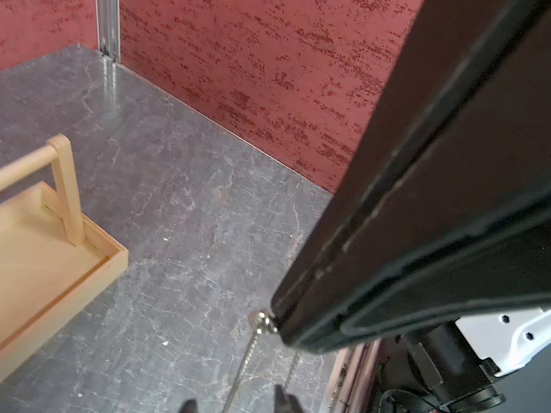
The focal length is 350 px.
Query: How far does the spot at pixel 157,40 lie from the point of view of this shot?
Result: It's about 72.0 cm away.
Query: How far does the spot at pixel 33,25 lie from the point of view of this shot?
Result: It's about 60.1 cm away.
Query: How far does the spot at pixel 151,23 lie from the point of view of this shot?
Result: It's about 70.4 cm away.
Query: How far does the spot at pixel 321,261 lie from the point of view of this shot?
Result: It's about 7.4 cm away.
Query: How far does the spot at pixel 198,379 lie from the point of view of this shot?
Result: It's about 37.2 cm away.
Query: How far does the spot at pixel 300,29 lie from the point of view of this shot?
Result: It's about 59.0 cm away.
